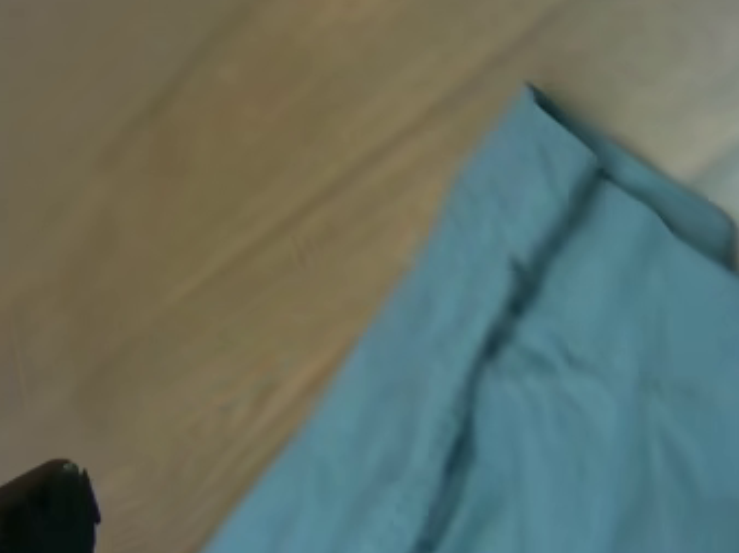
[request] Horizontal alignment with the cloth at <503, 495> requires moving which way, left or right?
[reply] right
[request] Would the cloth at <503, 495> remain out ahead of the end effector after it moves 0.07 meters forward?
[reply] yep
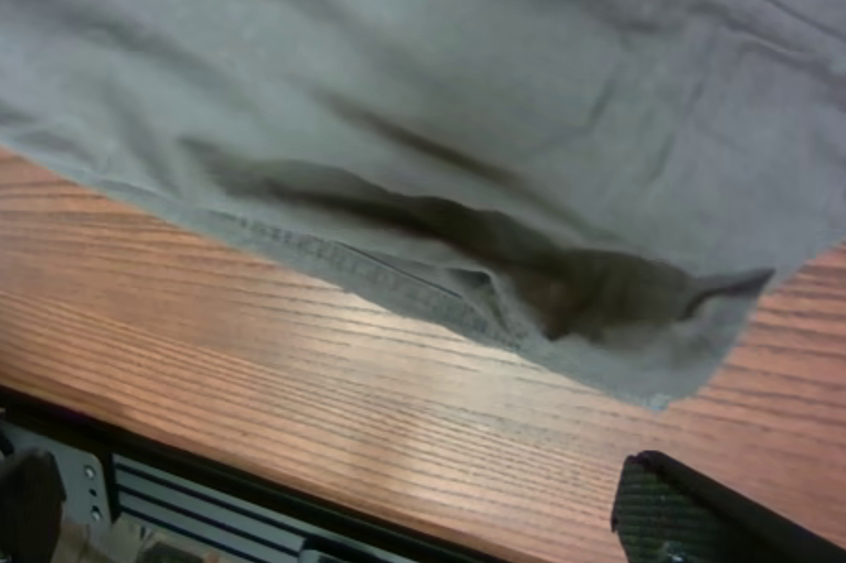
[request] Horizontal alignment with the grey cloth at <542, 130> requires moving which way, left or right?
[reply] right
[request] Would the grey cloth at <542, 130> remain out ahead of the end effector after it moves 0.1 meters forward?
[reply] yep
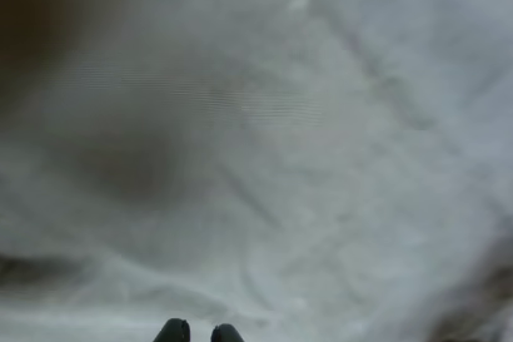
[request] Horizontal alignment with the grey cloth at <299, 147> requires moving which way, left or right?
[reply] right
[request] Would the grey cloth at <299, 147> remain out ahead of the end effector after it moves 0.13 meters forward?
[reply] nope
